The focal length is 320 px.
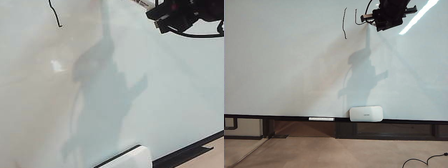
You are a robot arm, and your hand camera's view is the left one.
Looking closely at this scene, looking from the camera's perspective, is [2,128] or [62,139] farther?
[62,139]

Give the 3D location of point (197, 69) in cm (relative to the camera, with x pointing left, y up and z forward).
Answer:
(-18.4, 3.2, 73.2)

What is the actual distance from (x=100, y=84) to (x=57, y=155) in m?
0.151

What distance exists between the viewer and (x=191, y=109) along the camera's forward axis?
752 millimetres

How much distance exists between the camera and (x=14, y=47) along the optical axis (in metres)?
0.500

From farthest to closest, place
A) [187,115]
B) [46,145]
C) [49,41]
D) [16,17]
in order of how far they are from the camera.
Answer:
[187,115], [46,145], [49,41], [16,17]

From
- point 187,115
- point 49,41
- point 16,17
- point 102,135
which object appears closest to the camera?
point 16,17

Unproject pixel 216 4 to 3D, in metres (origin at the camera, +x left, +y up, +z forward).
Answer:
(-0.123, 0.094, 0.397)

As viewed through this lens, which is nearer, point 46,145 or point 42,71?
point 42,71

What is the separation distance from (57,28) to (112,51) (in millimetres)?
121

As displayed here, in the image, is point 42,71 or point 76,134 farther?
point 76,134

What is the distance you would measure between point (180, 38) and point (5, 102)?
0.375 meters

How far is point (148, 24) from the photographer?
62.9 cm

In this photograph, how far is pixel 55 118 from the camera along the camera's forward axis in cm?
57.3

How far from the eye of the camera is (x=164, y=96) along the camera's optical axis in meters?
0.700

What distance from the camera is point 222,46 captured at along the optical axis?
75.4 centimetres

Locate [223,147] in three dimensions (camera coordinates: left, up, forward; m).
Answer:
(-0.618, -0.352, 1.951)

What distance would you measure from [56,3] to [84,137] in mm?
256

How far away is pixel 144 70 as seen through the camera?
0.652 meters

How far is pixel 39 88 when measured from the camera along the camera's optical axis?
54.1 cm

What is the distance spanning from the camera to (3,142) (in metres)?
0.533

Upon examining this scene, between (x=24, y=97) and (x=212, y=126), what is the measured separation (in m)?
0.473

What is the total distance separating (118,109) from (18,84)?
0.211m
